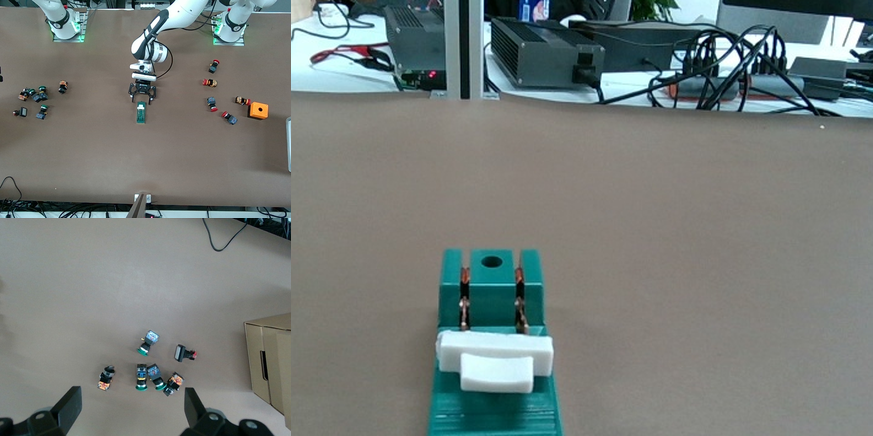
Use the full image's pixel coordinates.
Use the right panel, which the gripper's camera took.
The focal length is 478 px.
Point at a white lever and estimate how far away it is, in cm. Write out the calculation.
Pixel: (495, 361)
Endpoints: (438, 357), (552, 366)
Apparent span = √((552 - 438)² + (366 - 357)²) = 114 px
Actual span ≈ 3.7 cm
Depth = focal length · actual span / apparent span = 478 · 3.7 / 114 = 15.5 cm
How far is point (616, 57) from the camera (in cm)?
75.3
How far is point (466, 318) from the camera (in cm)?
18.4
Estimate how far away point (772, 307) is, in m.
0.26
